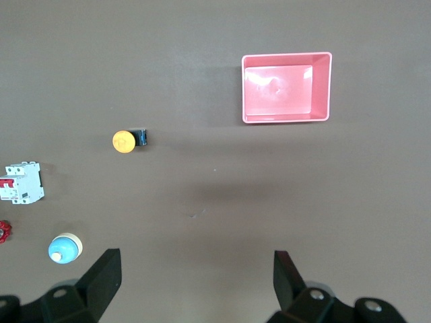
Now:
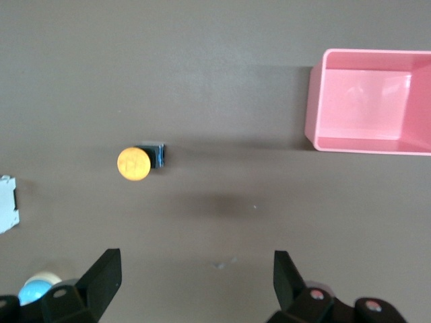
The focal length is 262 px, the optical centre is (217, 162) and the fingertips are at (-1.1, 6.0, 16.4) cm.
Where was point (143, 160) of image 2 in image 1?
[130, 138]
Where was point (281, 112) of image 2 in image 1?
[225, 99]
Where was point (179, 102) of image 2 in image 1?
[153, 98]
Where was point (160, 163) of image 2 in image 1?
[143, 142]
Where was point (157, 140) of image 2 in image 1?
[140, 126]
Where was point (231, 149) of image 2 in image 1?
[193, 129]
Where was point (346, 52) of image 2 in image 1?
[257, 57]
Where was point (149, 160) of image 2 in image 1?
[134, 138]
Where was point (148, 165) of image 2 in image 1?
[133, 141]
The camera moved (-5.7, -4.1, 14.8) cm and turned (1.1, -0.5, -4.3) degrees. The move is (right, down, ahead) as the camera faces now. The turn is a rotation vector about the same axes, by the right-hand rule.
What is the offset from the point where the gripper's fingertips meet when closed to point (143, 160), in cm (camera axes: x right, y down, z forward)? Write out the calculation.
In image 1: (130, 138)
Lens distortion: small, but the parallax is too slight for a reliable depth
Depth ≈ 29.8 cm
Right of the camera = (x − centre x) × depth / focal length = (143 − 217) × 29.8 / 262 = -8.4 cm
Down from the camera = (y − centre y) × depth / focal length = (160 − 162) × 29.8 / 262 = -0.2 cm
Offset = (right, down, depth) − fingertips = (-8.4, -0.2, 29.8) − (-1.1, 6.0, 16.4) = (-7.3, -6.2, 13.4) cm
Would closing now pinch that exact spot? no
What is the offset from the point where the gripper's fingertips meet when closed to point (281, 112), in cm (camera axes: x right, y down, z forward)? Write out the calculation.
In image 1: (225, 99)
Lens distortion: small
With the camera's turn undone = (225, 99) rotated by (-1.1, 0.5, 4.3) degrees = (232, 105)
Shift in x = 232 − 281 = -49 px
Pixels from centre = 232 − 217 = 15 px
Depth = (focal length × move right − pixels from centre × move ahead) / shift = (262 × (-5.7) − 15 × 14.8) / (-49) = (-1493.4 − 222) / (-49) = -1715.4 / (-49) = 35.0 cm
Right of the camera ≈ 8.6 cm
Down from the camera ≈ -6.8 cm
Offset = (right, down, depth) − fingertips = (8.6, -6.8, 35.0) − (-1.1, 6.0, 16.4) = (9.7, -12.8, 18.6) cm
Would closing now pinch that exact spot? no
